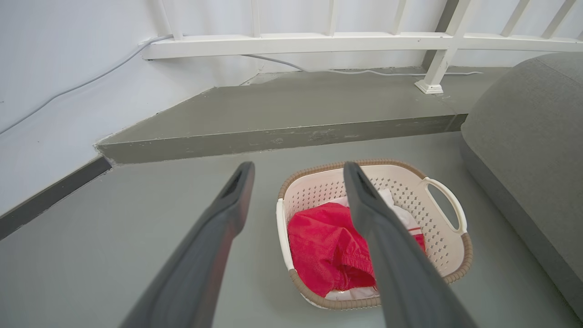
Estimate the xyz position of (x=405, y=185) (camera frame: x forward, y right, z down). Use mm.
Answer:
(467, 243, 62)

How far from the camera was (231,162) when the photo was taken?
0.63 m

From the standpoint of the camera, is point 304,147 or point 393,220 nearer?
point 393,220

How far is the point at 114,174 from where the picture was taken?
592mm

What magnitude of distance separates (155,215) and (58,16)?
438 millimetres

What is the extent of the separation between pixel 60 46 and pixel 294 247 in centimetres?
59.4

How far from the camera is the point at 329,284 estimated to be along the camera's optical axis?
36.3 cm

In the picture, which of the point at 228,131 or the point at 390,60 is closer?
the point at 228,131

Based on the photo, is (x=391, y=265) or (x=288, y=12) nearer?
(x=391, y=265)

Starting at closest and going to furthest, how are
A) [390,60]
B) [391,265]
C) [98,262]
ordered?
[391,265]
[98,262]
[390,60]

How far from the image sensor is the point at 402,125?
0.69m

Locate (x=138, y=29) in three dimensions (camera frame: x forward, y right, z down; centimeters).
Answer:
(50.9, -36.0, -30.0)

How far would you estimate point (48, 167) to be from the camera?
48.7 cm

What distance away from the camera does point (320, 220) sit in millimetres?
431

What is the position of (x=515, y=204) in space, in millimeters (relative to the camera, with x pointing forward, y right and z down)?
(442, 471, 101)

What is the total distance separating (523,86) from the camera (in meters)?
0.42

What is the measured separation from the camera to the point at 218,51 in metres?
0.58

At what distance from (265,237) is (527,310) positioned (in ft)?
1.72

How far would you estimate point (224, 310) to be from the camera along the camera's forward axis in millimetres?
388

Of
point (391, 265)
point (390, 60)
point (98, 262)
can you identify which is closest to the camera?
point (391, 265)

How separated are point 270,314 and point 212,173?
36.3 centimetres

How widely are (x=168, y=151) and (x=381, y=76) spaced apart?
795 millimetres

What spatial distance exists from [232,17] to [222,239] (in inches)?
30.99
